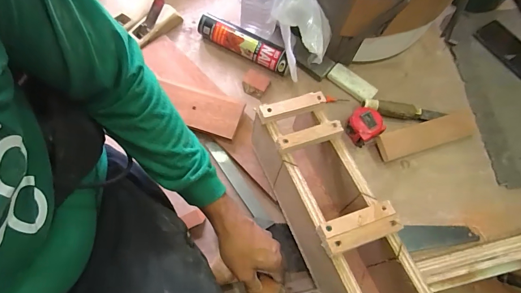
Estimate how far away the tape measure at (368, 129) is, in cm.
62.2
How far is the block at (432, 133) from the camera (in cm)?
61.7
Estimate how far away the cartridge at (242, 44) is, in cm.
67.3
